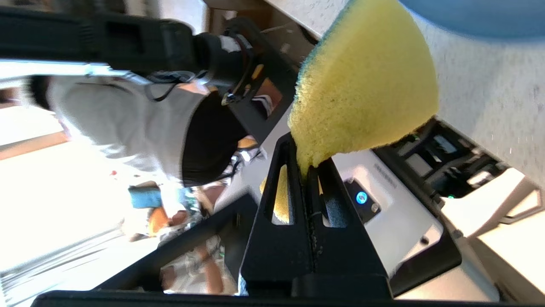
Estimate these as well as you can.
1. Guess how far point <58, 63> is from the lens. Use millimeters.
It's about 321 mm away.
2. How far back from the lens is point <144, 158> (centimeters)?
It's about 101.7 cm away.
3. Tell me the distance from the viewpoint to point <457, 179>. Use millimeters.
998 mm, roughly.
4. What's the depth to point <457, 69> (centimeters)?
25.2 cm or so.
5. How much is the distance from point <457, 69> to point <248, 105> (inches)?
About 13.5 in apart.
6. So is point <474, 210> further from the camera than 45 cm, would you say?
yes
